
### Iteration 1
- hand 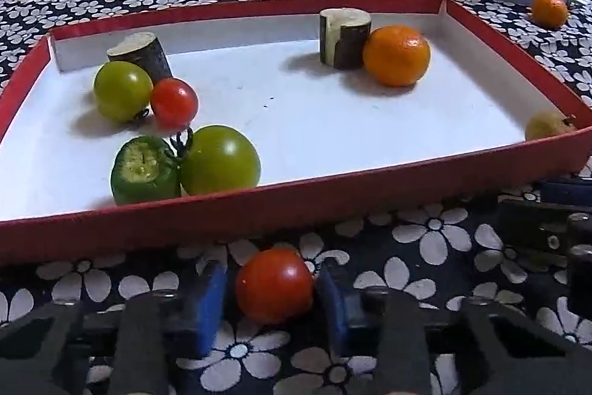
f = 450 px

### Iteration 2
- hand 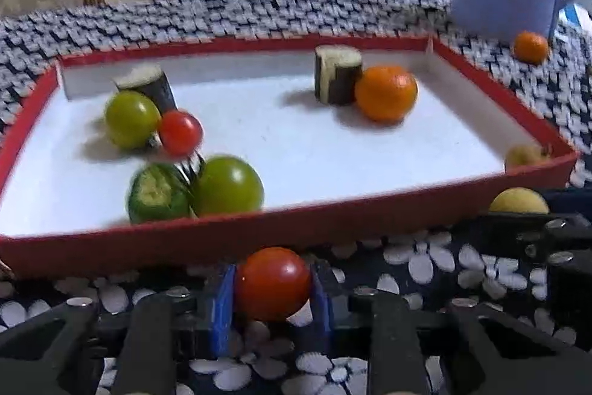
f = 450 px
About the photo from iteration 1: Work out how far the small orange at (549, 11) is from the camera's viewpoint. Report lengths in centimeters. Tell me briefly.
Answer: It's roughly 40.1 centimeters from the lens.
